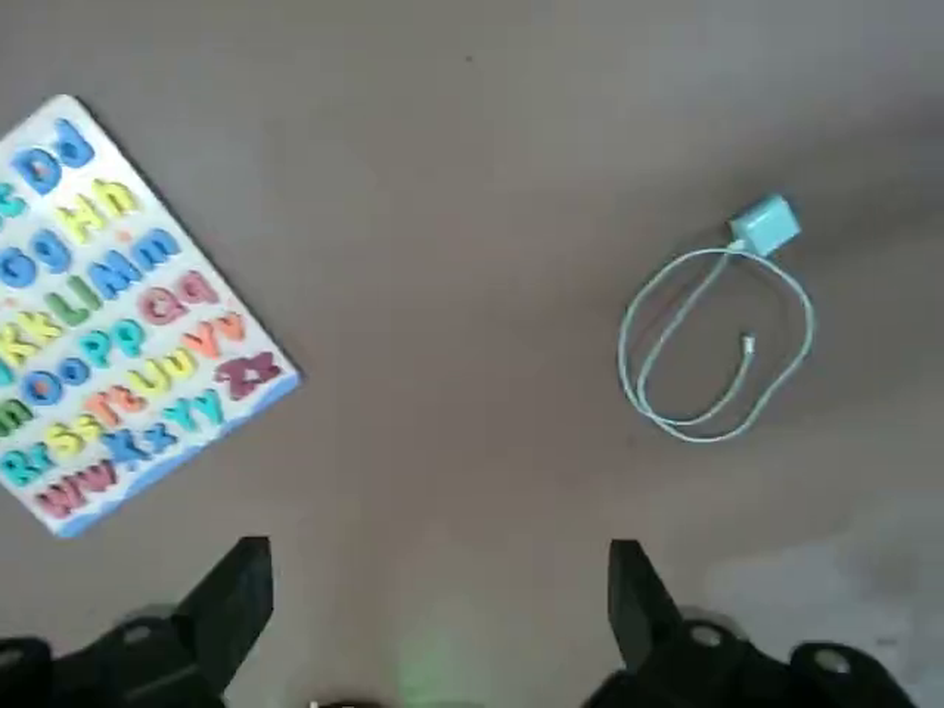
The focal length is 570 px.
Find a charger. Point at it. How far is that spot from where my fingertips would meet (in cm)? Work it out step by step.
Where the fingertips would meet: pixel (444, 547), depth ≈ 15.6 cm
Charger: pixel (766, 226), depth ≈ 51.4 cm
Ahead = object depth - fingertip depth = 51.4 - 15.6 = 35.8 cm
Right of the fingertips ≈ 27.2 cm
Down from the fingertips ≈ -17.4 cm
Straight-line distance = √(ahead² + right² + down²) = √(35.8² + 27.2² + (-17.4)²) = 48.2 cm
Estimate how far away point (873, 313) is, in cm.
57.9
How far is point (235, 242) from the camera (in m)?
0.505
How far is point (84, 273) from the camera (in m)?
0.499
